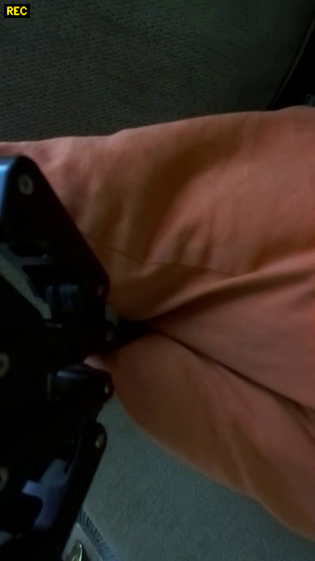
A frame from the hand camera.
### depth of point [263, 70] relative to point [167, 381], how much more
0.167 meters.

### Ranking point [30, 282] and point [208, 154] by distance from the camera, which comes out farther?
Point [208, 154].

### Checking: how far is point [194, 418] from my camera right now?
0.152 meters.

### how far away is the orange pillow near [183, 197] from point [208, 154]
0.027 meters.

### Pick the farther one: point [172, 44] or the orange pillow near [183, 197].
Point [172, 44].

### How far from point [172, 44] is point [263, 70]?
0.108 meters.

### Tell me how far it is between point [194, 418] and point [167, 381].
0.022 meters.

